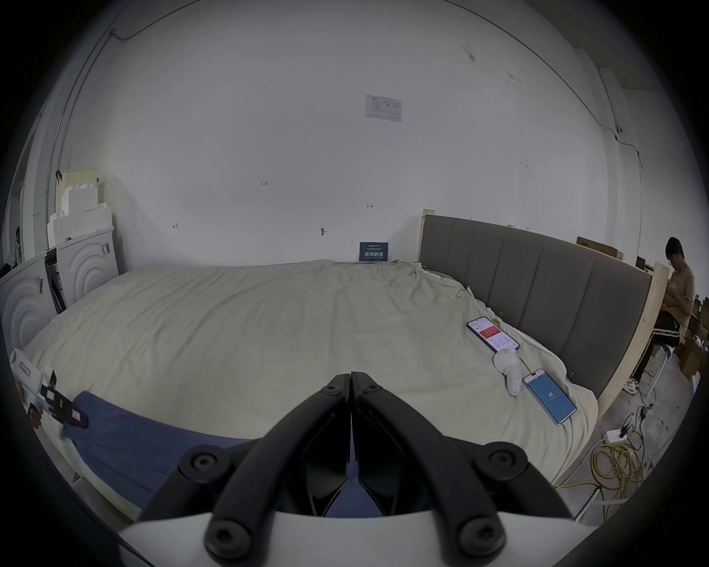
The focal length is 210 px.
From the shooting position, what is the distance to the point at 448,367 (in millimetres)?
413

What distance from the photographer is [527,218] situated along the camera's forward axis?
1.358 meters

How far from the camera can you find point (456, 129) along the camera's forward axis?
3.433 ft

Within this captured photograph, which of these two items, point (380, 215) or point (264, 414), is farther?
point (380, 215)

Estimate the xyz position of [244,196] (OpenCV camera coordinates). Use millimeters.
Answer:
(-632, -502, 1028)

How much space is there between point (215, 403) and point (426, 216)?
1221 mm

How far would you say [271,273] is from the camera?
959 millimetres

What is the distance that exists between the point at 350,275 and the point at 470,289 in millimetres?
521

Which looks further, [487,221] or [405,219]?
[487,221]

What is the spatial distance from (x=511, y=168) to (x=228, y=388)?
6.678ft

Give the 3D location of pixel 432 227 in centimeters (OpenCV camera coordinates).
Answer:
(41.3, -29.8, 103.6)

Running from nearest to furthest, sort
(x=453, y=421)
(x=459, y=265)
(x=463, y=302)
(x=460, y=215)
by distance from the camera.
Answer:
(x=453, y=421)
(x=463, y=302)
(x=459, y=265)
(x=460, y=215)

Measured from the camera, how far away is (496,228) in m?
0.589

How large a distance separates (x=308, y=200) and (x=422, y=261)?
2.403ft

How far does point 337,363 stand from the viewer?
1.400 ft

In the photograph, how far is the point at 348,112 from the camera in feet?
3.107

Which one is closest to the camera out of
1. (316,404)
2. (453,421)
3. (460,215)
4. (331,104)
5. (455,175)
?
(316,404)

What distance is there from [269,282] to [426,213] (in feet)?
3.075

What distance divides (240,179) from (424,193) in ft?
3.610

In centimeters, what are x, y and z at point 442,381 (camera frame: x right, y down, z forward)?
(17.9, 19.9, 37.4)

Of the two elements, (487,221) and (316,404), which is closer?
(316,404)

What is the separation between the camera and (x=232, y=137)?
887 mm

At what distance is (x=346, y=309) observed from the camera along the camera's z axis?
2.131 ft
